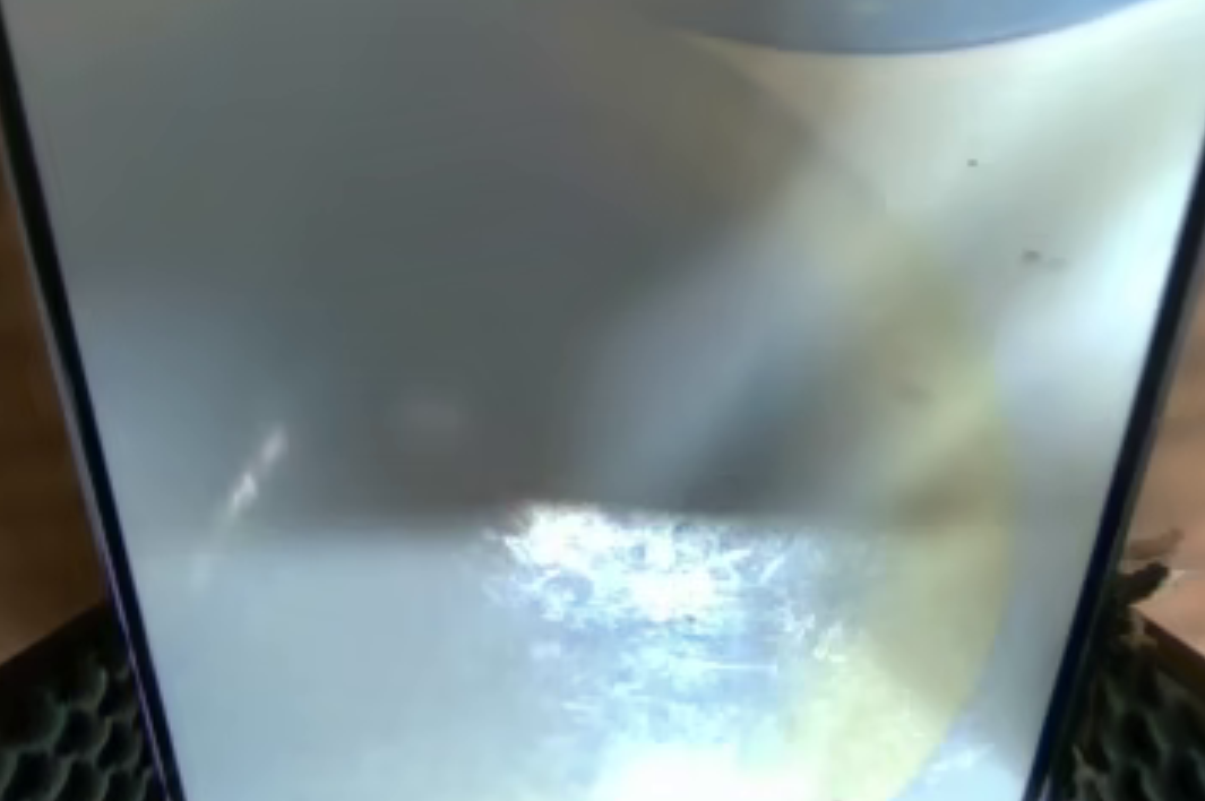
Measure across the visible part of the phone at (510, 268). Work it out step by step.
Physical size ≈ 7.5 cm
Edge pixels: (35, 268), (1196, 268)
Size in pixels = 1196 − 35 = 1161 px
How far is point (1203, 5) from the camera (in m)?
0.063
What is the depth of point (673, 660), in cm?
8.5
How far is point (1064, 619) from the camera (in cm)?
8.4
